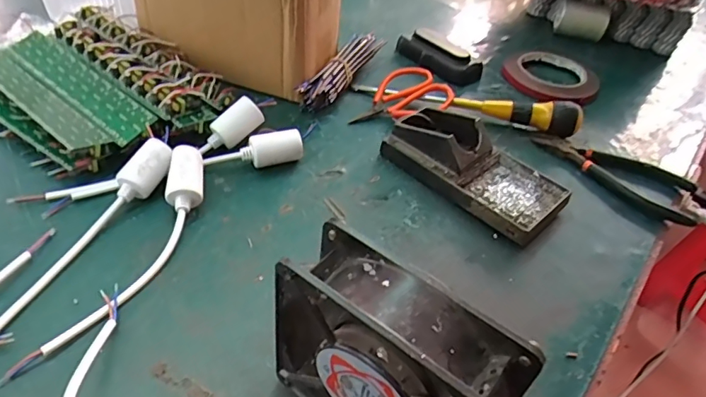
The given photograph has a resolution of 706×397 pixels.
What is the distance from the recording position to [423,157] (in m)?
0.454

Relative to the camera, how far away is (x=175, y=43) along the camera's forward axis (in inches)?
20.71

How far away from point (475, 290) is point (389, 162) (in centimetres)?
15.1

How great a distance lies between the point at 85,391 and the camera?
293 millimetres

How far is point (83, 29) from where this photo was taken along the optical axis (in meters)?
0.507

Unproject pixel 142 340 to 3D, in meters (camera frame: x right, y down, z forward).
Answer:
(-0.134, 0.091, 0.321)

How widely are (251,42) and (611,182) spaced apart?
0.371 meters

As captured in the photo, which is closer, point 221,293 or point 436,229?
point 221,293

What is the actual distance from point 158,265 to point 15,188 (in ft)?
0.498

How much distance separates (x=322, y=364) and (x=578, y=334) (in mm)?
205

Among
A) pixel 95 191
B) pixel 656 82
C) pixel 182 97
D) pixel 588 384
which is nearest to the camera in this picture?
pixel 588 384

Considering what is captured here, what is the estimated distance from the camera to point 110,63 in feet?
1.567

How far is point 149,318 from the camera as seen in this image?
33.3 cm

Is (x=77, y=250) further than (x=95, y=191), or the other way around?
(x=95, y=191)

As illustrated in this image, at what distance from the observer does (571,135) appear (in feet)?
1.690

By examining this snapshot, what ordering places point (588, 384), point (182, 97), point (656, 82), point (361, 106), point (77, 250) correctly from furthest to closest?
1. point (656, 82)
2. point (361, 106)
3. point (182, 97)
4. point (77, 250)
5. point (588, 384)

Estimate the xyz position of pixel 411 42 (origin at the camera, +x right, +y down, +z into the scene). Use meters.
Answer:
(0.073, -0.196, 0.626)

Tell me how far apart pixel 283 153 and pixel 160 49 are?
0.189 metres

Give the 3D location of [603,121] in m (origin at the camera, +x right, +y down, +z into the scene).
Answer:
(0.290, -0.089, 0.580)

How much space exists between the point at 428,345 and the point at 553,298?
0.209 m

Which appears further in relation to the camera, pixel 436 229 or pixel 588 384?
pixel 436 229

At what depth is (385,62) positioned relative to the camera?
626 millimetres

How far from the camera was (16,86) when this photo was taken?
0.452 m
